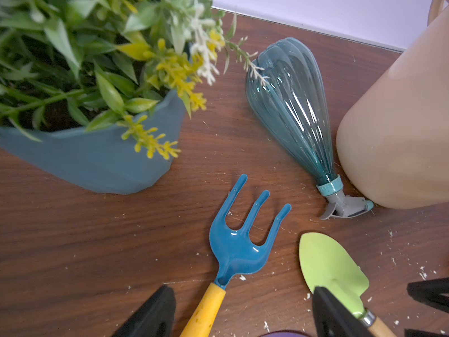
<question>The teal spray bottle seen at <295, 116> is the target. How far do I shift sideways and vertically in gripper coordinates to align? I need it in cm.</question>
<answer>6.6 cm right; 5.0 cm up.</answer>
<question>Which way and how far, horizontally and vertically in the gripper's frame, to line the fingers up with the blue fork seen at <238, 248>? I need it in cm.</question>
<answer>0.3 cm left; 6.5 cm down.</answer>
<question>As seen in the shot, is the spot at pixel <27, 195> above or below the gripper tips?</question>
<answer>Above.</answer>
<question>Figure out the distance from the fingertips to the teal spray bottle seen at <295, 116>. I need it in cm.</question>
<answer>19.4 cm.</answer>
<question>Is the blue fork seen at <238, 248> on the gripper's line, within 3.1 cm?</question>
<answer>No.</answer>
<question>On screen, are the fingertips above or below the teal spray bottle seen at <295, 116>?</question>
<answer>Below.</answer>
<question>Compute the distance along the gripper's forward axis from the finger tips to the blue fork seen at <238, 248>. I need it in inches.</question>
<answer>3.5 in.</answer>
